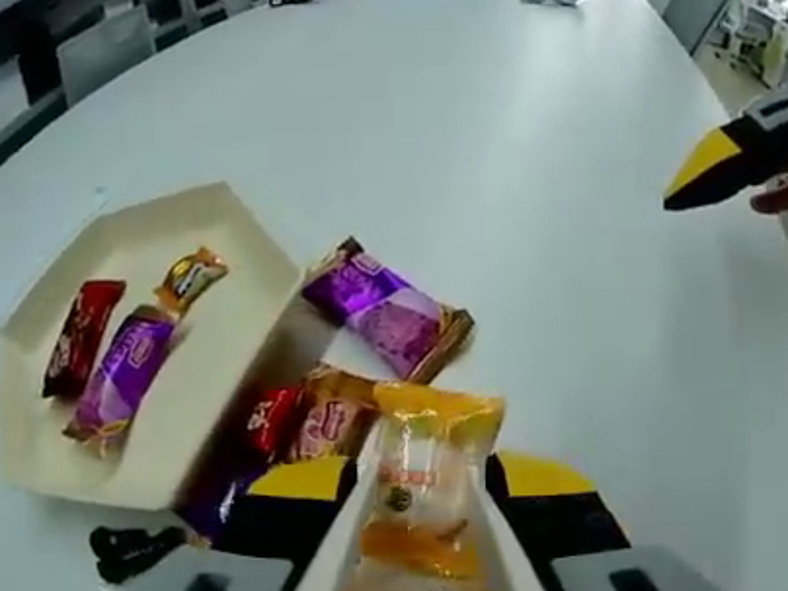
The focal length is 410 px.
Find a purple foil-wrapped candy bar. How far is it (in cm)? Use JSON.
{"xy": [414, 330], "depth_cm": 17.6}
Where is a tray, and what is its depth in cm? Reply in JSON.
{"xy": [223, 340], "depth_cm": 18.9}
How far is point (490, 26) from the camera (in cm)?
57.8
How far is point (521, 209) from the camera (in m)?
0.250
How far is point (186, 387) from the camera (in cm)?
17.1
